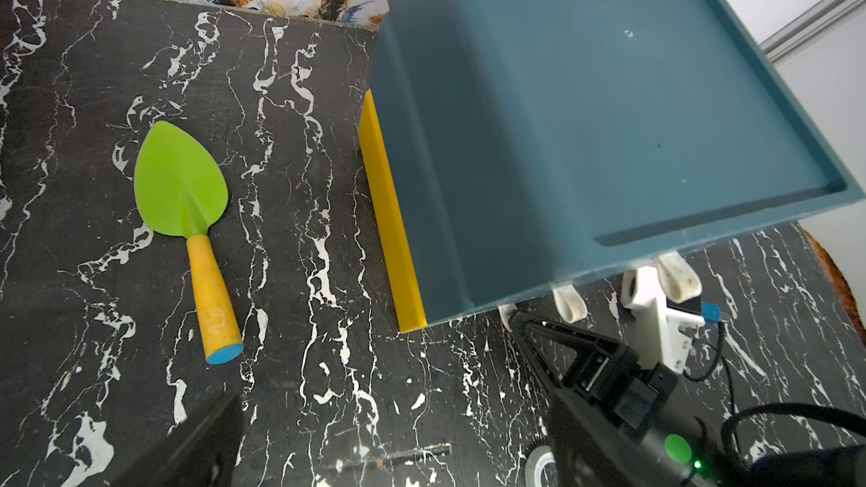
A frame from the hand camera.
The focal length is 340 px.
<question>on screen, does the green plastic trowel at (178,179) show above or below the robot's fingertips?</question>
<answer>The green plastic trowel at (178,179) appears above the robot's fingertips in the picture.</answer>
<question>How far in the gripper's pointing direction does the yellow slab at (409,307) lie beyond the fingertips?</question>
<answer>Estimated 14.3 cm.</answer>
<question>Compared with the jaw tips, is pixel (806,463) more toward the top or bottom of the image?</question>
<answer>Pixel (806,463) is nearer the bottom of the image than the jaw tips.</answer>
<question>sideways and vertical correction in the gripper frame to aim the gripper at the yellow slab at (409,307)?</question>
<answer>You'd move 0.9 cm right and 8.7 cm down.</answer>
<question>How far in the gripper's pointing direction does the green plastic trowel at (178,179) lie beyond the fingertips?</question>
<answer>Estimated 22.4 cm.</answer>
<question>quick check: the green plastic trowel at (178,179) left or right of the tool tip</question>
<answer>Going by the photo, left.</answer>
